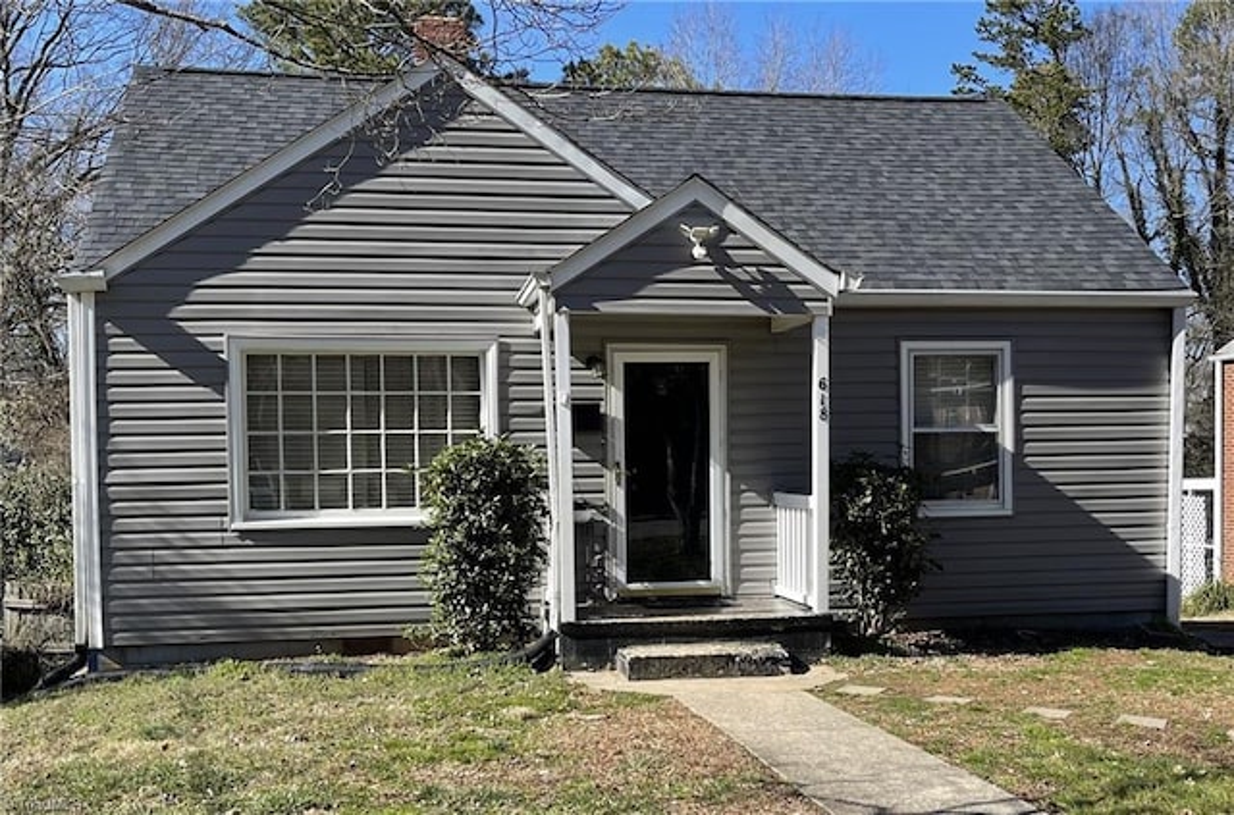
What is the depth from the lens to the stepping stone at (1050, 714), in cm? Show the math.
Edges: (1022, 711), (1070, 715)
True size across the line of sight: about 29.7 cm
Size in the image = sqrt((1070 - 1022)^2 + (715 - 711)^2) = 48 px
Focal length: about 1170 px
Distance = focal length * true size / size in the image = 1170 * 29.7 / 48 = 723.9 cm
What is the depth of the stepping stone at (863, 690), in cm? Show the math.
Edges: (836, 688), (883, 692)
True size across the line of sight: about 32.1 cm
Size in the image = sqrt((883 - 836)^2 + (692 - 688)^2) = 47 px
Distance = focal length * true size / size in the image = 1170 * 32.1 / 47 = 799.1 cm
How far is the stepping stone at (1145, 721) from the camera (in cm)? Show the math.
Edges: (1118, 718), (1166, 724)
True size across the line of sight: about 29.4 cm
Size in the image = sqrt((1166 - 1118)^2 + (724 - 718)^2) = 48 px
Distance = focal length * true size / size in the image = 1170 * 29.4 / 48 = 716.6 cm
